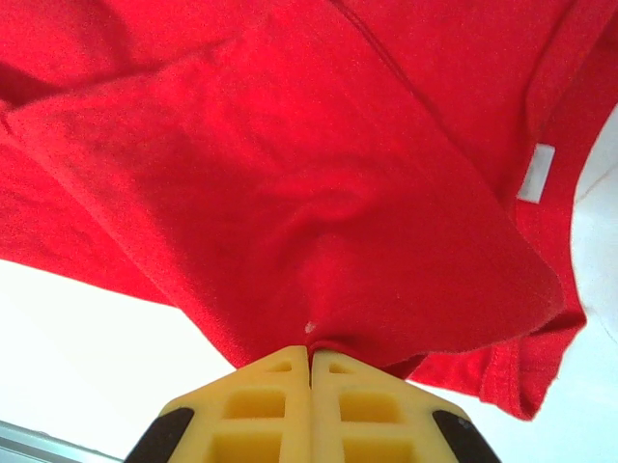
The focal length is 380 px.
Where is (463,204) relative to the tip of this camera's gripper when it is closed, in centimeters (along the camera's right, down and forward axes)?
(7.0, -4.6, 7.8)

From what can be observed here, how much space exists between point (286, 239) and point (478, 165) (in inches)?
3.95

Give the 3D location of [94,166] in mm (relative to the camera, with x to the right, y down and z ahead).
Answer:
(-115, -35, 203)

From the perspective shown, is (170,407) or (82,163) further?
(82,163)

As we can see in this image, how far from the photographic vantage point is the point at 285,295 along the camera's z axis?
19.9 cm

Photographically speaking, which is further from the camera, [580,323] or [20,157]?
[20,157]

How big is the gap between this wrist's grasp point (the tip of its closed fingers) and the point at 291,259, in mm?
107

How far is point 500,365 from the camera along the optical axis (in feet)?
0.580

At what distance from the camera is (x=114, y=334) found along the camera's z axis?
0.241 m

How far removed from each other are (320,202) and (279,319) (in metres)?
0.064

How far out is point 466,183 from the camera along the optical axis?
174 millimetres

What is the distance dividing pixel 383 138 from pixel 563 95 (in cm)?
8.1

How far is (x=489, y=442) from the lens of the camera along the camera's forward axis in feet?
0.678

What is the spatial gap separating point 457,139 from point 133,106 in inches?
6.59

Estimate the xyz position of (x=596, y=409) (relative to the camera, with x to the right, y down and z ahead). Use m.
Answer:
(0.148, 0.091, 0.193)

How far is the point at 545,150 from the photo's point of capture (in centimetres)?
17.3

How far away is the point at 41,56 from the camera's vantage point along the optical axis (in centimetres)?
21.0

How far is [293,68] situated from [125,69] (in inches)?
3.74

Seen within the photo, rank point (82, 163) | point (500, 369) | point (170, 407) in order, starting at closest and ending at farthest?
point (170, 407)
point (500, 369)
point (82, 163)

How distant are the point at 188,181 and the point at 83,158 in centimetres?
5.9

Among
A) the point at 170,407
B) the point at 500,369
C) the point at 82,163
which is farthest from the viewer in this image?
the point at 82,163

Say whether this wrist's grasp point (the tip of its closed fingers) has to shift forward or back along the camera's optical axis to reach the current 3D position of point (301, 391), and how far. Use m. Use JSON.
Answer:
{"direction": "back", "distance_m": 0.024}

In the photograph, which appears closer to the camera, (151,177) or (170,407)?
(170,407)

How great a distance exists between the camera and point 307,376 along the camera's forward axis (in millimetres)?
75

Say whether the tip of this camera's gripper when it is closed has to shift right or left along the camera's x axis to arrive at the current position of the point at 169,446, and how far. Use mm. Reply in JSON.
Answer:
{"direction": "left", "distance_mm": 21}

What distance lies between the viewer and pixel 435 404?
0.215 feet

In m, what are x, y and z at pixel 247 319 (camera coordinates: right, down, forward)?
(-0.031, 0.045, 0.195)
